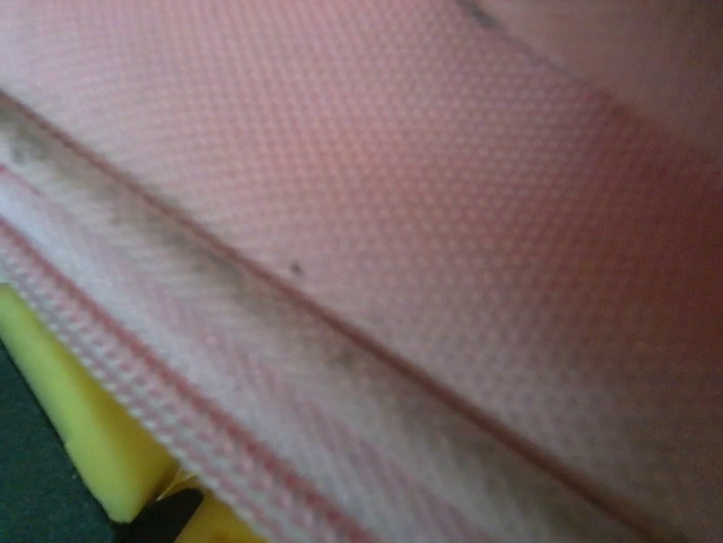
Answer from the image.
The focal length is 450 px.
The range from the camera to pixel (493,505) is 6cm.
